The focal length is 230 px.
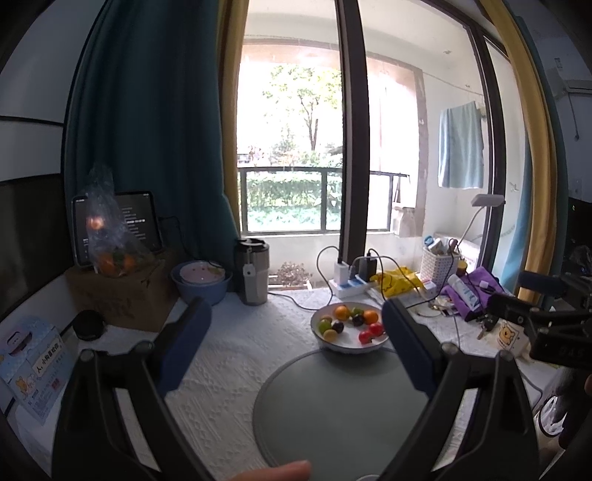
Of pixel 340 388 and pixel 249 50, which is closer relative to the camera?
pixel 340 388

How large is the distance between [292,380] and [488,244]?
45.34 inches

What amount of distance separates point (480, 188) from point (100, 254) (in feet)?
6.66

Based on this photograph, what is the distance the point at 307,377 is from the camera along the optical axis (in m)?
0.34

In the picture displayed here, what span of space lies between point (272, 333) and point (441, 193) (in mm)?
2461

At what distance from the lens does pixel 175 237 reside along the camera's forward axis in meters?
0.61

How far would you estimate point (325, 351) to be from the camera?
15.85 inches

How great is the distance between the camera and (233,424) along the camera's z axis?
0.23 m

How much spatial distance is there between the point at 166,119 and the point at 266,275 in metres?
0.50

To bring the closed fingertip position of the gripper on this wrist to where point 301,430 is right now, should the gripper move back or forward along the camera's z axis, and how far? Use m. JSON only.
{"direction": "forward", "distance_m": 0.100}

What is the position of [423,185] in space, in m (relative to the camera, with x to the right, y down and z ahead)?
(1.381, -0.565, 2.095)

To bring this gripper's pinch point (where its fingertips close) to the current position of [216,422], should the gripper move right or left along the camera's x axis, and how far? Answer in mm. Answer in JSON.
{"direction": "left", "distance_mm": 112}

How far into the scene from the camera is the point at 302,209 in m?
2.17

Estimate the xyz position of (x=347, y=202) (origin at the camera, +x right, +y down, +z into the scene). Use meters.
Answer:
(0.168, -0.114, 0.700)

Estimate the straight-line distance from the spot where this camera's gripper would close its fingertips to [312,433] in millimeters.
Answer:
252

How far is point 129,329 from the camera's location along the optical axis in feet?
1.29

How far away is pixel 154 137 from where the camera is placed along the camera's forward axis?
48.7 centimetres

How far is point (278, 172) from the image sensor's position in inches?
79.71

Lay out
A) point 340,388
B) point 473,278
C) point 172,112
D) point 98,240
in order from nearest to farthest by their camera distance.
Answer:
1. point 340,388
2. point 98,240
3. point 172,112
4. point 473,278

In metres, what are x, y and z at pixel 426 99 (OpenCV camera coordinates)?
(1.384, -1.452, 1.734)

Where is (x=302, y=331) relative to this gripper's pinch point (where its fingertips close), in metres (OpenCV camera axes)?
(0.019, 0.168, 0.337)

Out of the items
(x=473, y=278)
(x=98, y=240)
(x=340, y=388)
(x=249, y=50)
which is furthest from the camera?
(x=249, y=50)

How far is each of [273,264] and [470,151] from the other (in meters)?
1.97

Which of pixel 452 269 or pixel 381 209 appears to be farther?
pixel 381 209

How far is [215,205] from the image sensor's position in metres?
0.50

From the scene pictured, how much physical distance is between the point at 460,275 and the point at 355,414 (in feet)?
1.82
